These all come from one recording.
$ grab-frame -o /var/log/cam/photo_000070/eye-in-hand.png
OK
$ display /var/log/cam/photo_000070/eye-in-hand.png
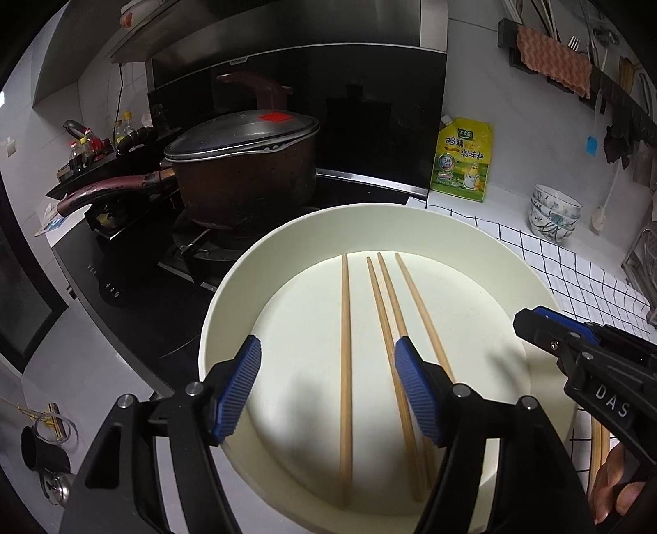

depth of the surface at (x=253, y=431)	0.143 m.
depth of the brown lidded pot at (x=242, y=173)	0.215 m.
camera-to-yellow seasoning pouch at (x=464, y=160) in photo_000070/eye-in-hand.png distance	0.430 m.
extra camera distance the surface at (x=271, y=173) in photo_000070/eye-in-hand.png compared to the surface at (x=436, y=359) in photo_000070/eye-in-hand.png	0.040 m.
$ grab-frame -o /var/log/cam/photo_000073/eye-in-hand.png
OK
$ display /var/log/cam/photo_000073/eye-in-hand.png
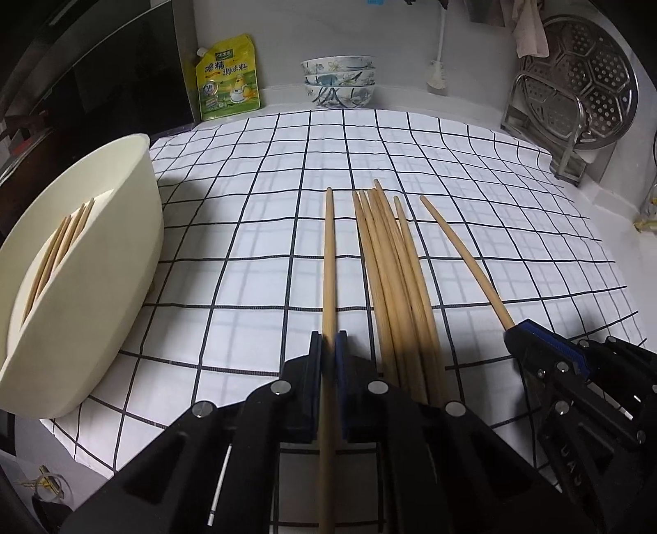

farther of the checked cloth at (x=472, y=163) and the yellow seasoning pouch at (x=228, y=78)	The yellow seasoning pouch.
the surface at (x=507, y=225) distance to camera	0.190 m.
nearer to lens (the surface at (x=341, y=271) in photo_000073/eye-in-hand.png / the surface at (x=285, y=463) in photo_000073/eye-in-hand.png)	The surface at (x=285, y=463) in photo_000073/eye-in-hand.png.
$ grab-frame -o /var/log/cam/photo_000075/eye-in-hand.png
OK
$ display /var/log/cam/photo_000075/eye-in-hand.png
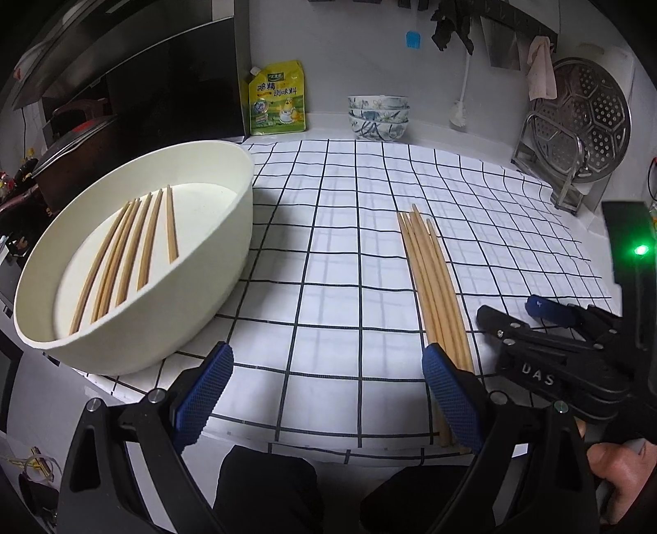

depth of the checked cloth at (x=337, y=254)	0.230 m.
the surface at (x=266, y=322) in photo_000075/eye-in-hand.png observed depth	0.181 m.
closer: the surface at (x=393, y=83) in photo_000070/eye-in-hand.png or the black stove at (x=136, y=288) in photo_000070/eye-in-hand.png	The black stove at (x=136, y=288) in photo_000070/eye-in-hand.png.
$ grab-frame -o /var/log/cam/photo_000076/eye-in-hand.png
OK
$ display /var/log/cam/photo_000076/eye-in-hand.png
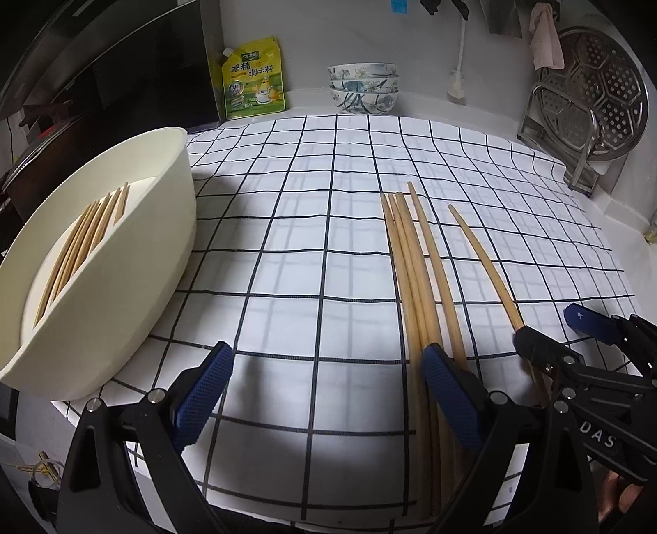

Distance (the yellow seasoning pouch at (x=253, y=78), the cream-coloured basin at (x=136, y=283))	0.480 m.
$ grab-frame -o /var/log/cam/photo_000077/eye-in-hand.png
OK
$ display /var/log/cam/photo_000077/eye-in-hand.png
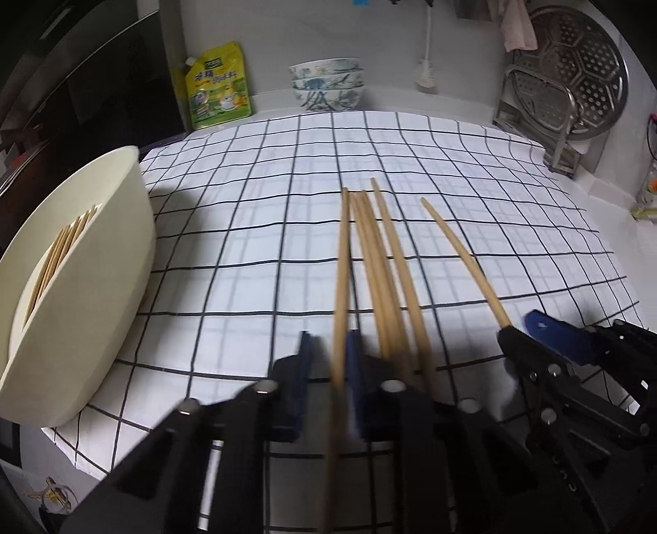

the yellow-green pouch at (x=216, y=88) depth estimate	0.353 m.
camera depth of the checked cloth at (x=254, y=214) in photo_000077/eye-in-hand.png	0.200 m.
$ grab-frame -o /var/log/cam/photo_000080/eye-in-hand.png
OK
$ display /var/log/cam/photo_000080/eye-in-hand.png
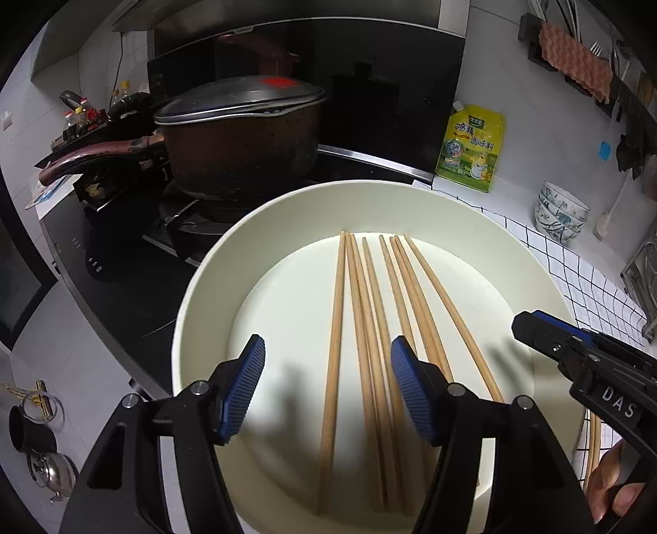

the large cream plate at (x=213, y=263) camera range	0.148 m.
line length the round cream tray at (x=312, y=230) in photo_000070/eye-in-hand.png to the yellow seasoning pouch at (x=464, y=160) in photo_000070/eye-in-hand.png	0.403 m.
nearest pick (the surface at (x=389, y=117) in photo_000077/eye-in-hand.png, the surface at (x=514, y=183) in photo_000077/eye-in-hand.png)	The surface at (x=514, y=183) in photo_000077/eye-in-hand.png.
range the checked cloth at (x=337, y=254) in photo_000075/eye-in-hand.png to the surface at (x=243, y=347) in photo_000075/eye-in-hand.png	0.117 m.
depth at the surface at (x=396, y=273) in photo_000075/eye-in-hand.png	0.217 m.
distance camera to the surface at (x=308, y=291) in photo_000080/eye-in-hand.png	0.205 m.
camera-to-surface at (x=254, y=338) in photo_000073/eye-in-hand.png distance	0.130 m.
